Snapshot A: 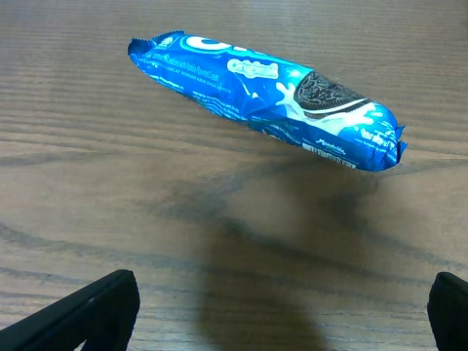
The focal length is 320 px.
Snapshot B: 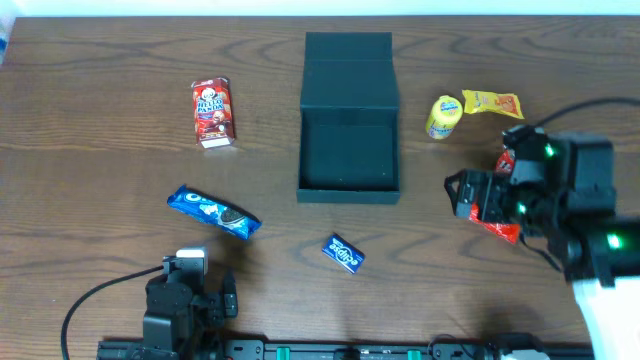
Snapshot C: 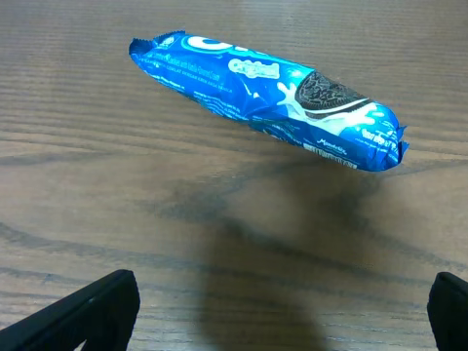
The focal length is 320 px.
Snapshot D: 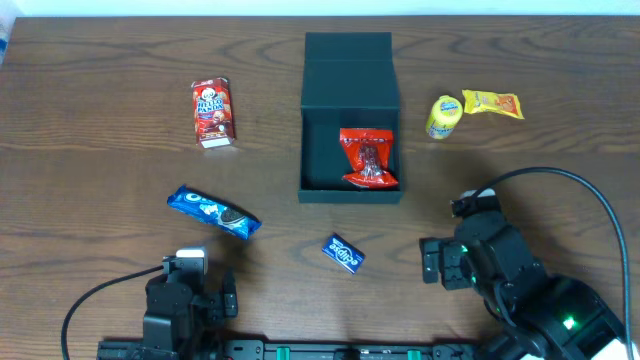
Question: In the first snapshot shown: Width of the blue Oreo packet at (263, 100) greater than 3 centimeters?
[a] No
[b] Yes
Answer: b

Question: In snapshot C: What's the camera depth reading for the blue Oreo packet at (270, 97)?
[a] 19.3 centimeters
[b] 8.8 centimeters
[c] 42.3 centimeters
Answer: a

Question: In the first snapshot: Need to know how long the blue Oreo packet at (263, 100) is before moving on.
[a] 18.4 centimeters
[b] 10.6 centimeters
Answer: a

